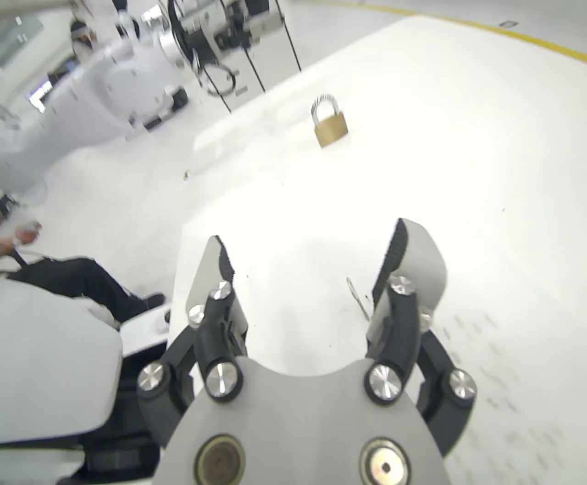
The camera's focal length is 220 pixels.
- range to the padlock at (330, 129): 0.307 meters
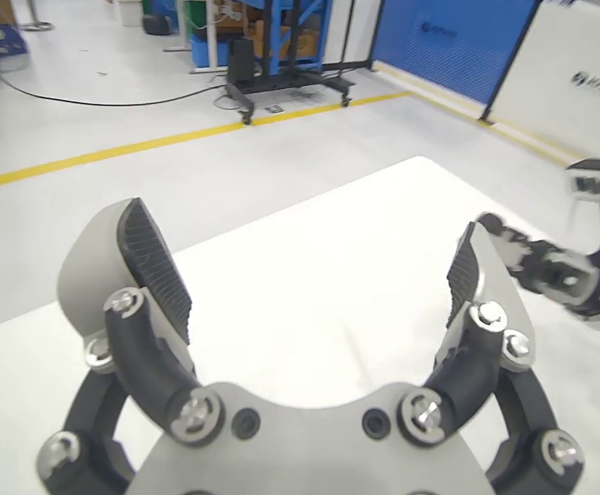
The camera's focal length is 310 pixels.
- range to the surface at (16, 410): 0.299 meters
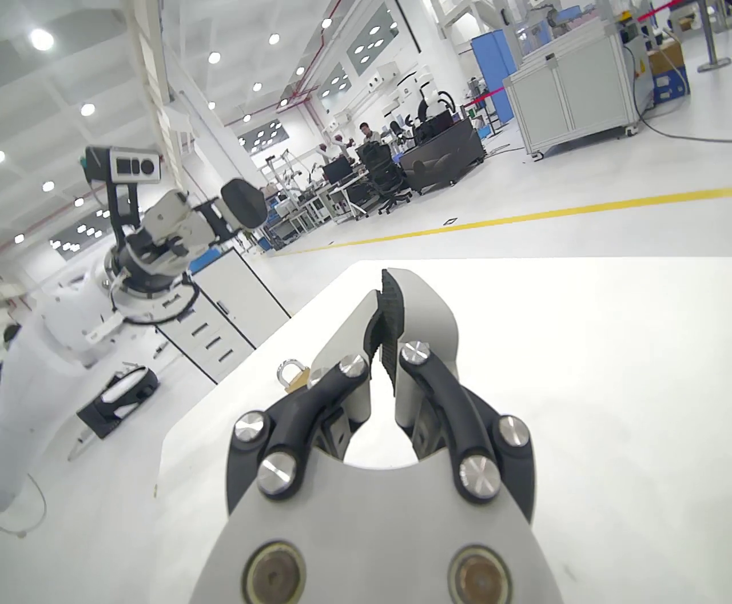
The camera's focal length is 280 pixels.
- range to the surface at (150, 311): 0.365 meters
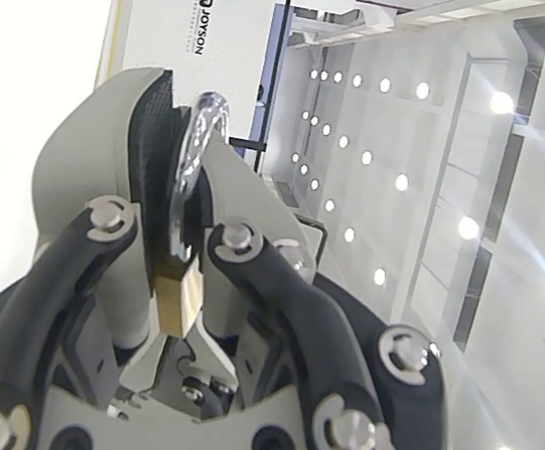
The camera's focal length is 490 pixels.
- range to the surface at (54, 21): 0.395 meters
